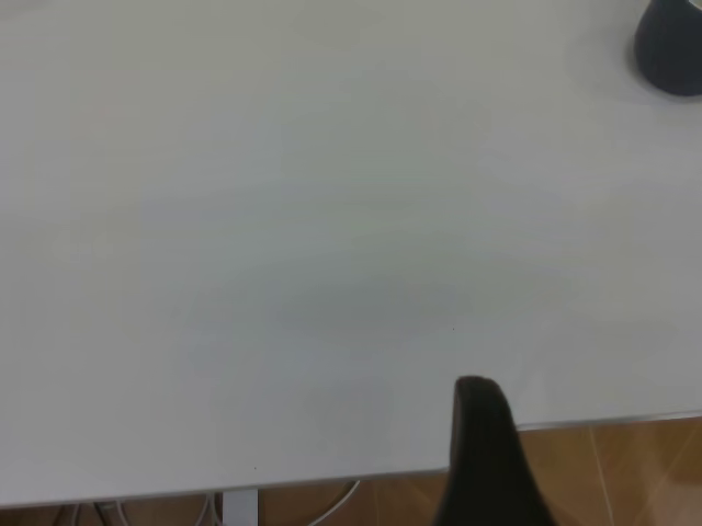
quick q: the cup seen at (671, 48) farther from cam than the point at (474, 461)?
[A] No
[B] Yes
[B]
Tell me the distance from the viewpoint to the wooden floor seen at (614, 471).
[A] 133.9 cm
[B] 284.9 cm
[A]
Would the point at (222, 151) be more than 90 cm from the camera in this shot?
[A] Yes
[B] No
[B]
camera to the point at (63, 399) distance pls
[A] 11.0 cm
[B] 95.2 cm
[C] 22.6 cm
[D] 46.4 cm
[D]
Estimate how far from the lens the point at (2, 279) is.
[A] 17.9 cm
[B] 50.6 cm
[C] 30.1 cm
[B]
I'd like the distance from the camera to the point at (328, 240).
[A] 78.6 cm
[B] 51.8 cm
[B]
